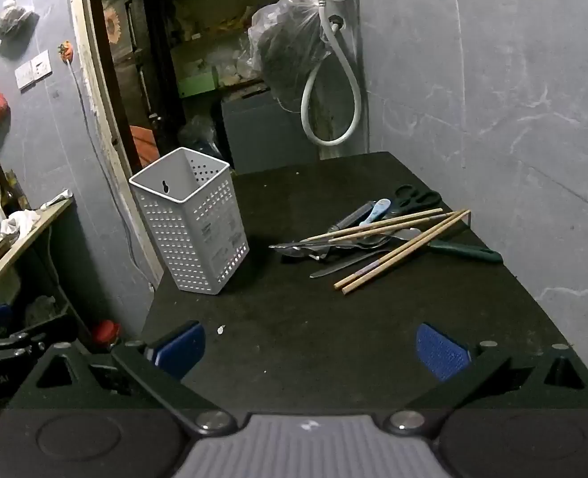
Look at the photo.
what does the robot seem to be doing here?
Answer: probably putting utensils into the holder
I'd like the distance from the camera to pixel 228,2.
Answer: 1.79 metres.
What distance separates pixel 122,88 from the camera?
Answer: 1.59 metres from the camera.
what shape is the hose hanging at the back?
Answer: a u-shaped loop
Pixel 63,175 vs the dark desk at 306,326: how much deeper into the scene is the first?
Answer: My estimate is 0.65 metres.
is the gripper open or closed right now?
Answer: open
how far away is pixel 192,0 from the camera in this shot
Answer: Depth: 1.75 metres.
